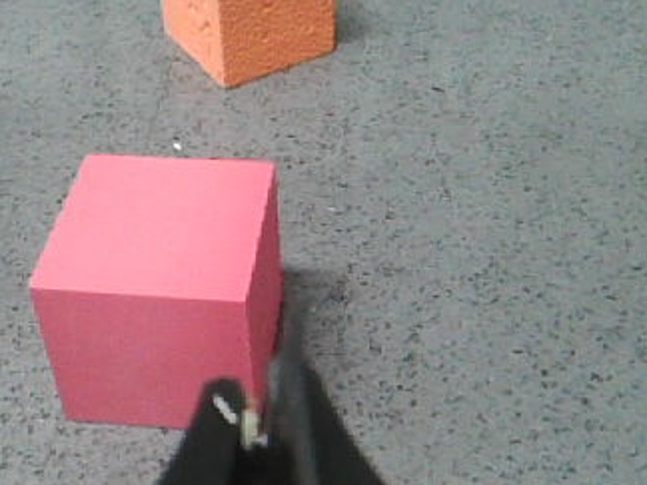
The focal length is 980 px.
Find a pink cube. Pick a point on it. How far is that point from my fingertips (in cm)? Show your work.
Where the fingertips would meet: pixel (270, 452), depth ≈ 11.7 cm
Pink cube: pixel (156, 284), depth ≈ 27.0 cm
Ahead = object depth - fingertip depth = 27.0 - 11.7 = 15.3 cm
Right of the fingertips ≈ -2.7 cm
Down from the fingertips ≈ -0.4 cm
Straight-line distance = sqrt(ahead^2 + right^2 + down^2) = sqrt(15.3^2 + (-2.7)^2 + (-0.4)^2) = 15.5 cm
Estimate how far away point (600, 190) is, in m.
0.377
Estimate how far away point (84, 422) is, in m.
0.309
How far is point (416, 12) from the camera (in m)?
0.489
